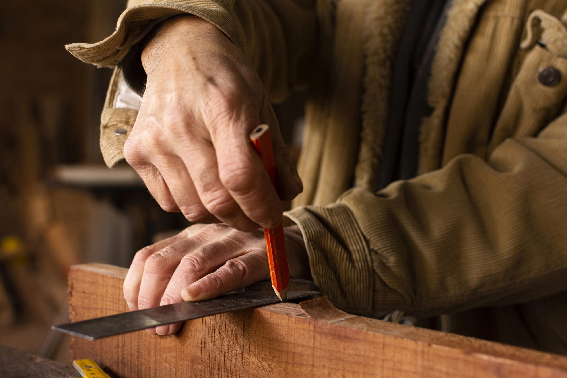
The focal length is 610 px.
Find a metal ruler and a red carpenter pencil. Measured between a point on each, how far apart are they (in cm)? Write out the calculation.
Metal ruler: pixel (183, 310), depth ~ 42.7 cm
Red carpenter pencil: pixel (272, 233), depth ~ 45.1 cm
Gap across the image ~ 8.1 cm
Depth gap = 45.1 - 42.7 = 2.4 cm
Total distance = sqrt(gap across the image**2 + depth gap**2) = sqrt(8.1**2 + 2.4**2) = 8.4 cm
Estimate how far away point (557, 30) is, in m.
0.676
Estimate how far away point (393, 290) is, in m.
0.535
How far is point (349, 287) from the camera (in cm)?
52.8
